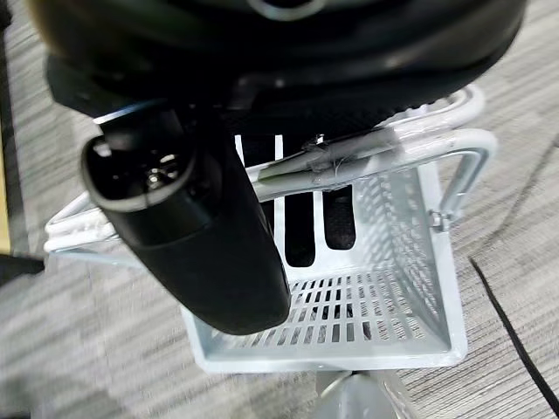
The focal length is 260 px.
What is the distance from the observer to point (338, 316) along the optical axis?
11.81 inches

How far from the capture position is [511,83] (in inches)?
25.73

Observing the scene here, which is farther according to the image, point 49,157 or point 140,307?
point 49,157

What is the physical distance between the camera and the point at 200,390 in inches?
23.33

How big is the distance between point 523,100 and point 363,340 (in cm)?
75.7

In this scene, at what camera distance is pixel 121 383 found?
63.3 centimetres

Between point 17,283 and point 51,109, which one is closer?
point 17,283

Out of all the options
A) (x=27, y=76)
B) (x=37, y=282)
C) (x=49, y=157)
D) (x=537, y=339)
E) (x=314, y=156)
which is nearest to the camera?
(x=314, y=156)

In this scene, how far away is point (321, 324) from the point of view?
0.933 feet

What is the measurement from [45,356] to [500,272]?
3.667 ft

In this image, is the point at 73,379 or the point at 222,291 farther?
the point at 73,379

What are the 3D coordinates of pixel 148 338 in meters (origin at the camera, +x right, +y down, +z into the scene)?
(-0.323, 0.296, 0.651)

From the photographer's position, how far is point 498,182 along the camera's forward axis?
0.60 m

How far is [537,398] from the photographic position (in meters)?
0.48

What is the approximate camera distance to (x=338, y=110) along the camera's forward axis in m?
0.06

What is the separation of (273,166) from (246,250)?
0.05 m

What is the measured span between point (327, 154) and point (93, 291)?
84.0cm

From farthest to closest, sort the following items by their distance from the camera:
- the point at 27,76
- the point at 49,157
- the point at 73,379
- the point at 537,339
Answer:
the point at 27,76, the point at 49,157, the point at 73,379, the point at 537,339

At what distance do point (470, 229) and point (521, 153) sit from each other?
22.3 cm

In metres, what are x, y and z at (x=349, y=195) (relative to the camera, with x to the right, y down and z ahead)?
(0.042, -0.013, 0.157)

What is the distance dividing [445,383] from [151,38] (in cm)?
67.6

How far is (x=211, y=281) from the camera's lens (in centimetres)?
6.4

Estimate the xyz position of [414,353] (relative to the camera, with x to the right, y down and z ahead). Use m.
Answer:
(0.122, 0.123, 0.241)
